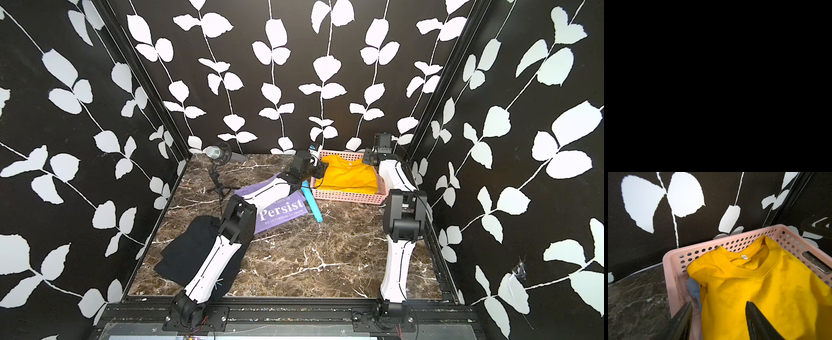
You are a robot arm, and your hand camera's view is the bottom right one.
Would a 48mm advance of the TCP along its approach vector fall short of the pink basket seen at x=672, y=257?
Yes

What's the depth of the mustard-yellow t-shirt seen at x=762, y=294 in this frame? In mm, please. Number only.
175

Looking at the gripper, is the mustard-yellow t-shirt seen at x=762, y=294 off to its left or its right?
right

Should the hand be moved left or right to match up with the pink basket seen at x=672, y=257?
left

